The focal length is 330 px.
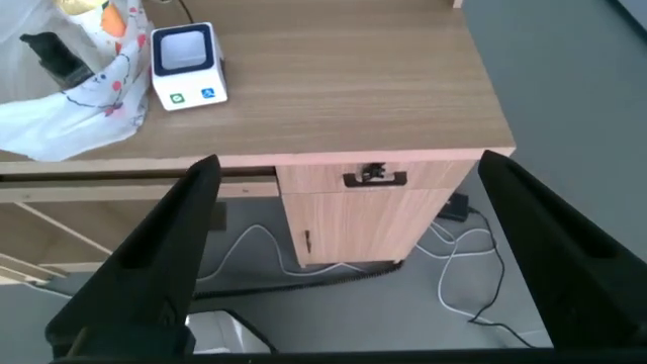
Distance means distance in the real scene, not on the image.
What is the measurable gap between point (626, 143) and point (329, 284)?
135.2 centimetres

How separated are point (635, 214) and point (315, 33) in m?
1.360

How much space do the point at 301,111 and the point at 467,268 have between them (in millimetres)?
866

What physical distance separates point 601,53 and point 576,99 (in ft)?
1.226

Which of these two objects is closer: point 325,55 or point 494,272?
point 325,55

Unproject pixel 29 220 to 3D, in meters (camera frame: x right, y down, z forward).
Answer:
(-0.840, 0.115, 0.935)

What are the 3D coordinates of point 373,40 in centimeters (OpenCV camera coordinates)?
(8.4, -22.9, 53.6)

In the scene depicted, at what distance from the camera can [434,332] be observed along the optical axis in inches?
37.95

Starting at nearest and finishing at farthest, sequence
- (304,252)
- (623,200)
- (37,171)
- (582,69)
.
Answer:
(37,171) < (304,252) < (623,200) < (582,69)

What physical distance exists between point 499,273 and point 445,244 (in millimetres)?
188

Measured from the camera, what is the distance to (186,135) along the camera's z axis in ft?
1.458

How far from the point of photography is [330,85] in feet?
1.604

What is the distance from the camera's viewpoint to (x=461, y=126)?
1.510 feet

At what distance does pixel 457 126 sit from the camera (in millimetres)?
460

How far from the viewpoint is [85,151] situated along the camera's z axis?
463mm

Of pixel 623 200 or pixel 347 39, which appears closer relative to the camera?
pixel 347 39

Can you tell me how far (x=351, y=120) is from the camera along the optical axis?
0.460m

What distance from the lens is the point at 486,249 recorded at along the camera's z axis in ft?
3.573

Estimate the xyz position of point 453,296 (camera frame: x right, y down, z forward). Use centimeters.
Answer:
(40.7, 36.0, 101.5)

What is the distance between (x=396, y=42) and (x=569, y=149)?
1.177 metres

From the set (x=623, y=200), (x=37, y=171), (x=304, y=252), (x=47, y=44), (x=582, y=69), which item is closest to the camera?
(x=47, y=44)

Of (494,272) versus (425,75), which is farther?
(494,272)

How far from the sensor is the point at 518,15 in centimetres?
170.2
